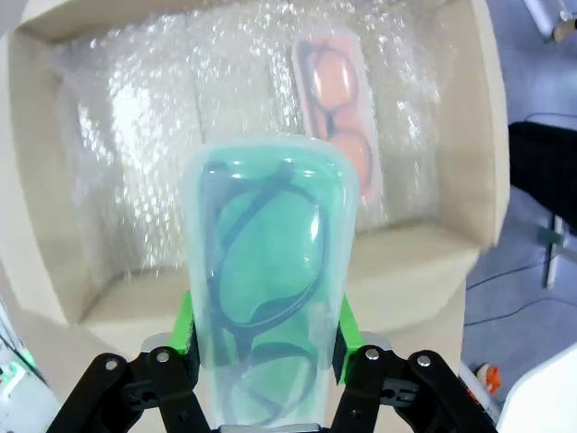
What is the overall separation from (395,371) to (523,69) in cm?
170.8

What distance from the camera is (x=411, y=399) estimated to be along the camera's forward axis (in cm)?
9.0

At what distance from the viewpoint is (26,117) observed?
197 mm

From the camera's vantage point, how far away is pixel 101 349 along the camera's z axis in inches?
13.75

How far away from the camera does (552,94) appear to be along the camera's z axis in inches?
48.45

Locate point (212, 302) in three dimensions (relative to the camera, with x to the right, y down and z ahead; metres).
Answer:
(-0.027, 0.030, 0.113)

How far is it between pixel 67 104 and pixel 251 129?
0.176 metres

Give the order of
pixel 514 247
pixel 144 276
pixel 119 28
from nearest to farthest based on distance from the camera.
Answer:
pixel 119 28, pixel 144 276, pixel 514 247

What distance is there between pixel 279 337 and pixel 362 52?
10.43 inches

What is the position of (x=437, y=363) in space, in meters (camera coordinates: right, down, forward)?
(0.048, 0.047, 0.093)

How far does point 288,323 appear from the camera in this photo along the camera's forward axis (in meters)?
0.116

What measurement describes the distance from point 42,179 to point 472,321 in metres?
1.829

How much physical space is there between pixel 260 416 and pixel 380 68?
0.294 m

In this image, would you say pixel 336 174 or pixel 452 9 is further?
pixel 452 9

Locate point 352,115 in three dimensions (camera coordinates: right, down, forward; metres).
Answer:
(0.057, -0.090, 0.284)

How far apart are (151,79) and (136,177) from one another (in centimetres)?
9.4

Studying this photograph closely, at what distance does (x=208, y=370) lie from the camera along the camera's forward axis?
0.120m

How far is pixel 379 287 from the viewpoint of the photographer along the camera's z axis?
0.259 meters

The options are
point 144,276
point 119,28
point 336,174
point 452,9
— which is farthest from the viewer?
point 144,276

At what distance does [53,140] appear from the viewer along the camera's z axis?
0.769 feet

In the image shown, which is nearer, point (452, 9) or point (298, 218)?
point (298, 218)

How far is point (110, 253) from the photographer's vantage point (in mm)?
301

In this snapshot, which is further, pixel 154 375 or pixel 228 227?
pixel 228 227
